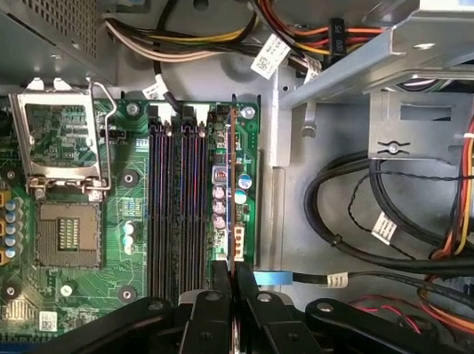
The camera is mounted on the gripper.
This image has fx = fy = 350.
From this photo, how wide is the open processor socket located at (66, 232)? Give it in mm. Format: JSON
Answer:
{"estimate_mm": 40}
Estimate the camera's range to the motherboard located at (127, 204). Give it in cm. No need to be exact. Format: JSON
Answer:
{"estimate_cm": 22}
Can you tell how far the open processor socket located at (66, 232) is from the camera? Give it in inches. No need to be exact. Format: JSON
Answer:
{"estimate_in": 9}
